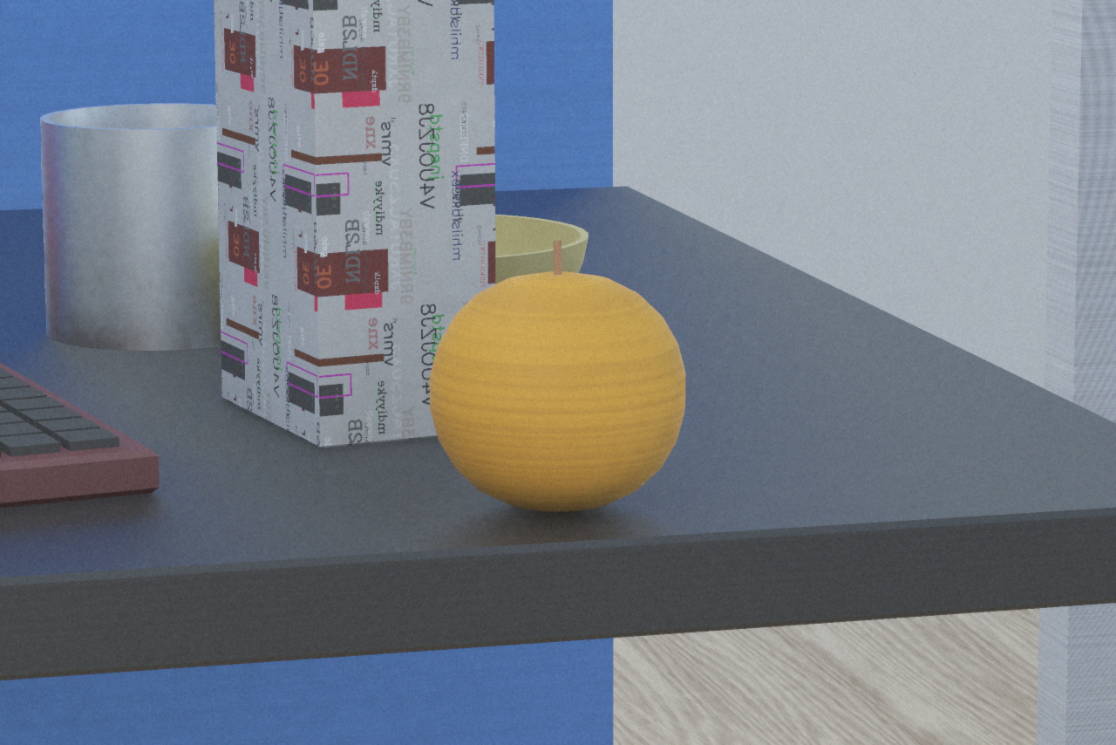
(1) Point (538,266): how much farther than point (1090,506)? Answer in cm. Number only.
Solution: 21.7
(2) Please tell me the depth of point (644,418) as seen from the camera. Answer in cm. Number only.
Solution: 109.2
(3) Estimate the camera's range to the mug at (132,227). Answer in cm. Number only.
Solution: 138.3
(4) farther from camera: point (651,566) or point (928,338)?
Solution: point (928,338)
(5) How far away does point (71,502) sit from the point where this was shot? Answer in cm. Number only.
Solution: 113.5
